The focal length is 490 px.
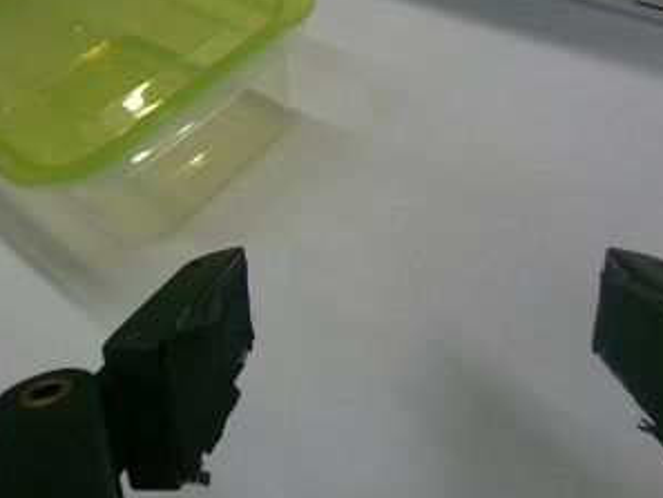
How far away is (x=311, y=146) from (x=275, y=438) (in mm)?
111

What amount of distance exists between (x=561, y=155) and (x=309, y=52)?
0.125 metres

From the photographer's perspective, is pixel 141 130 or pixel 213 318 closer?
pixel 213 318

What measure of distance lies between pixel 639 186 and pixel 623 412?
8.2cm

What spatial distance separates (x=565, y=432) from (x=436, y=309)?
5.0cm

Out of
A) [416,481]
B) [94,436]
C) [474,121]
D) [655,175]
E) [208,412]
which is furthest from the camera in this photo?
[474,121]

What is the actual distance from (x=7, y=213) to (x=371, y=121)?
147 mm

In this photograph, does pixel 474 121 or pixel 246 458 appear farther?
pixel 474 121

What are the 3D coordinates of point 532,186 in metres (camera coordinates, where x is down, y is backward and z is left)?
(-0.023, -0.169, -0.073)

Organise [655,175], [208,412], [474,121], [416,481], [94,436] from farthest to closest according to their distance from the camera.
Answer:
[474,121]
[655,175]
[416,481]
[208,412]
[94,436]

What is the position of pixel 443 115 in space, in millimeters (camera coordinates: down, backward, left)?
(-55, -195, -46)

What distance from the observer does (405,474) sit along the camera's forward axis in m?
0.126

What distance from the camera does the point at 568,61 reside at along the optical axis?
20.2cm

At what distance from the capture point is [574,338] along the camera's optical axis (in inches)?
5.38

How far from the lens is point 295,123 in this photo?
0.204 meters

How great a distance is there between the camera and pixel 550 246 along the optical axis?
15.4cm

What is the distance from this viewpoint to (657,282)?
0.241 feet

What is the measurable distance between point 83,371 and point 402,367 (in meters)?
0.091

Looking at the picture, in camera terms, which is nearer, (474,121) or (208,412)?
(208,412)

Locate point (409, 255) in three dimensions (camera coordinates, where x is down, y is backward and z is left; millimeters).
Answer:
(2, -162, -27)

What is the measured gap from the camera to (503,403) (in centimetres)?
13.1

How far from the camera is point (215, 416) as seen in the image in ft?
0.268

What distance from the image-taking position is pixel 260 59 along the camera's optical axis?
0.512 feet
